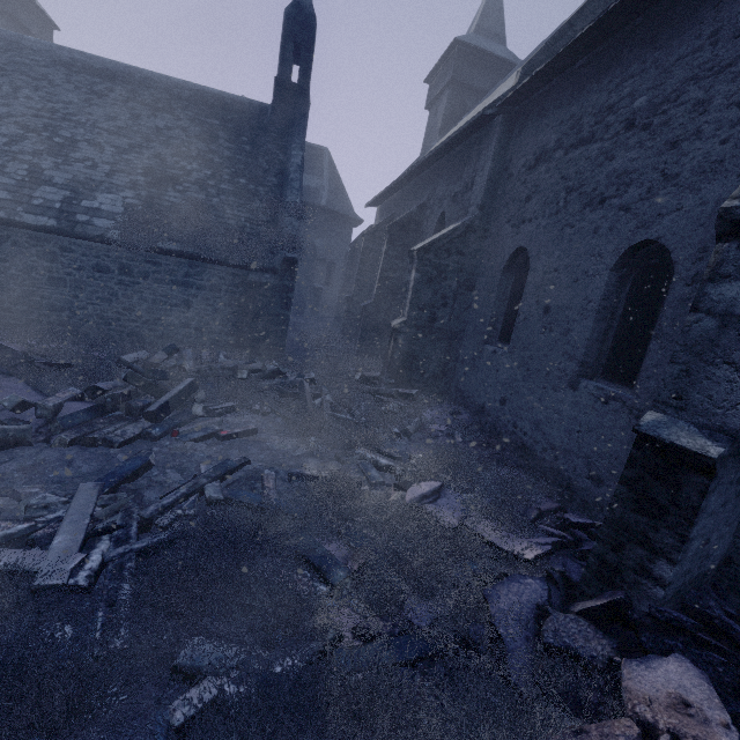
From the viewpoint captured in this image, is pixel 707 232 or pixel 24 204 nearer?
pixel 707 232

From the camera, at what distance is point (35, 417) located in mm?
5344

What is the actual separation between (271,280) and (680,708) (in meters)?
10.3

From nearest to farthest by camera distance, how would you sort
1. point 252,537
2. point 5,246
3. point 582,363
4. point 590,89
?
point 252,537
point 582,363
point 590,89
point 5,246

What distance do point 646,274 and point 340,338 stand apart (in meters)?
12.7

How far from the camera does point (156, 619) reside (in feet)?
9.04

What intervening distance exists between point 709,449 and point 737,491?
89 centimetres

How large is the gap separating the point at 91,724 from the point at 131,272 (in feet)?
33.3

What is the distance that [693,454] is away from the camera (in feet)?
9.41

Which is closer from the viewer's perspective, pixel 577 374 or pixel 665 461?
pixel 665 461

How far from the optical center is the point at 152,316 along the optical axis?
10203 mm

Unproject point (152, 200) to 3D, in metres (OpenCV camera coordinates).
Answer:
(-6.16, -4.79, 10.46)

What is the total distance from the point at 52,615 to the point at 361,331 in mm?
11253

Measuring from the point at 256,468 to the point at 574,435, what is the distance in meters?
4.73

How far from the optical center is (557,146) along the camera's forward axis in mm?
6758

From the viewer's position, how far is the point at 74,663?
243 centimetres

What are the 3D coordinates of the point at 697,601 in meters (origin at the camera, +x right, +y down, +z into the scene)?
(2.98, 2.11, 3.37)

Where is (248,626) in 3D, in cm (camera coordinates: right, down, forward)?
(-95, 198, 287)

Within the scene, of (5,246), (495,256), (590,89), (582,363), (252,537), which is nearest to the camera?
(252,537)

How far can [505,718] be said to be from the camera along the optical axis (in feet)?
7.91

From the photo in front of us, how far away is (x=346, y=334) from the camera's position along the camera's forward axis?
17.6m

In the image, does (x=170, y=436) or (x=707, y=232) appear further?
(x=170, y=436)

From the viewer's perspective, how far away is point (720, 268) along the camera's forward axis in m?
3.03
